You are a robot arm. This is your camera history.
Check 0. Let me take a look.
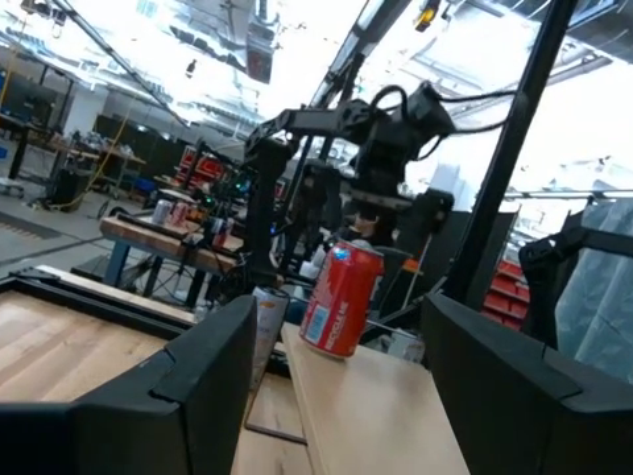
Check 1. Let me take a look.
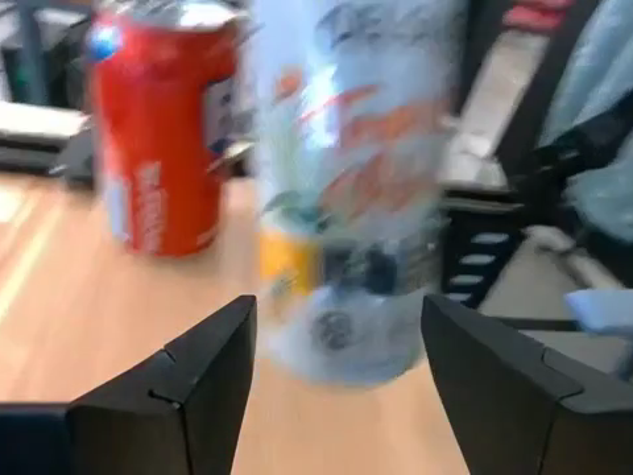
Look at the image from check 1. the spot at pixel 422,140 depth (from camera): 0.4 ft.
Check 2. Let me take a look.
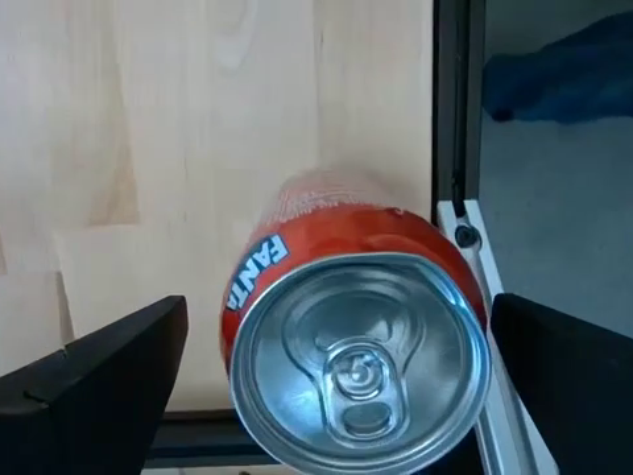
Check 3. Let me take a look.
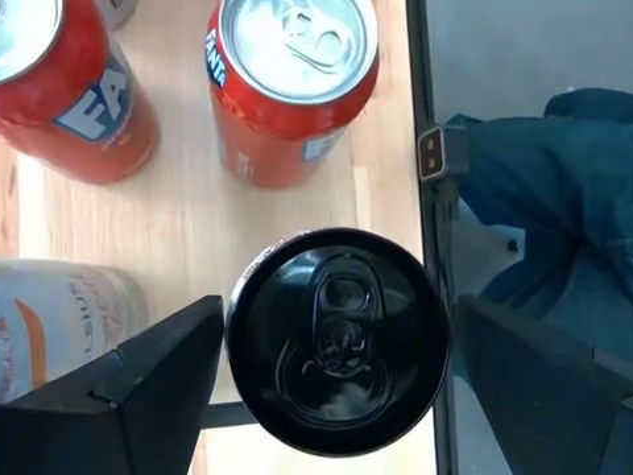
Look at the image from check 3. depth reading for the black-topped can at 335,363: 0.3 ft.
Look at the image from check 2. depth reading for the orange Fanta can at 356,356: 0.3 ft.
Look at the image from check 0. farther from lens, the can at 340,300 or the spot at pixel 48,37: The spot at pixel 48,37.
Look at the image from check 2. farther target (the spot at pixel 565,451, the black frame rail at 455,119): The black frame rail at 455,119.
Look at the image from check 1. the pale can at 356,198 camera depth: 0.4 ft.
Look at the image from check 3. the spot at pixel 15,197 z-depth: 1.2 ft.
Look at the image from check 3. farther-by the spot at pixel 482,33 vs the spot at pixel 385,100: 3.1 ft.
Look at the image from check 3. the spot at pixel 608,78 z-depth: 4.8 ft.
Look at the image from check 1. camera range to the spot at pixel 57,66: 4.9 ft.
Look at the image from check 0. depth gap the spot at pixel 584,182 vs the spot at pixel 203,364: 15.0 ft.
